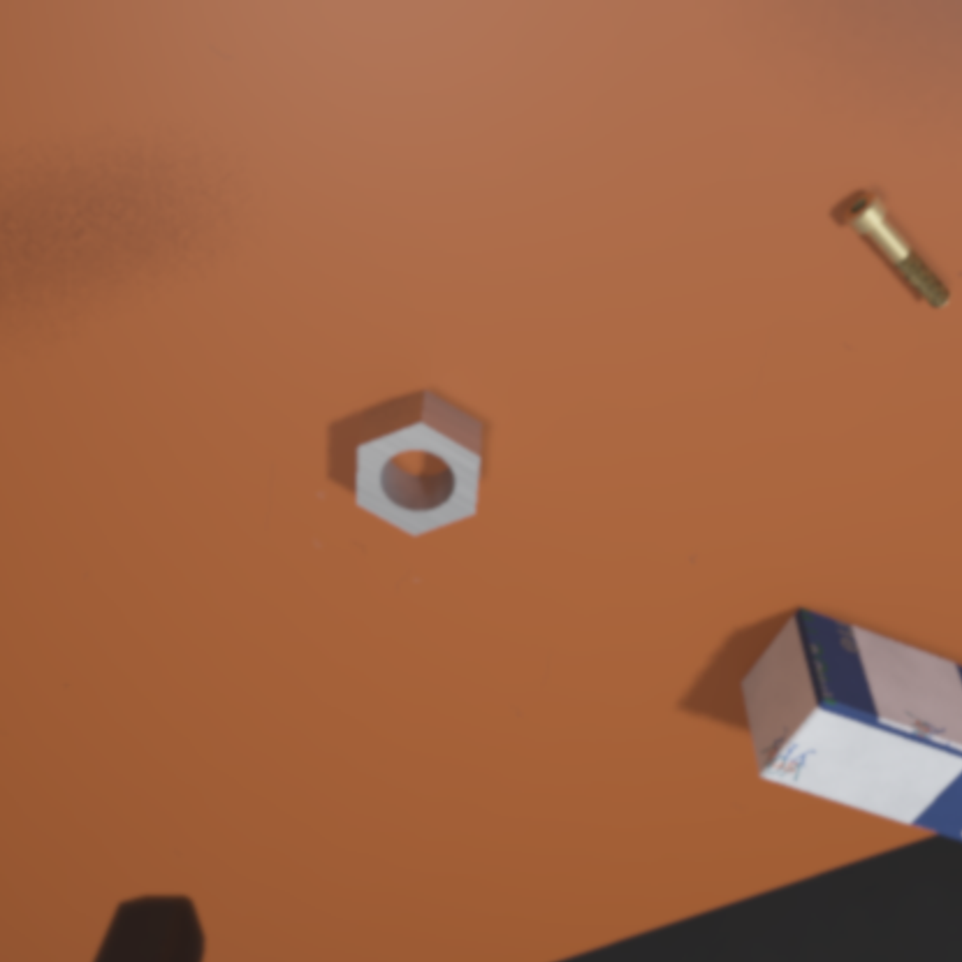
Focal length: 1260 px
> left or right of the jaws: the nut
Left
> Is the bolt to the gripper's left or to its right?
Right
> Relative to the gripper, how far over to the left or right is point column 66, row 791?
0.184 metres left
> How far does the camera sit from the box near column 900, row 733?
0.368 metres
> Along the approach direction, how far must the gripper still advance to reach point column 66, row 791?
0.221 metres
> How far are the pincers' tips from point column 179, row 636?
0.311 metres
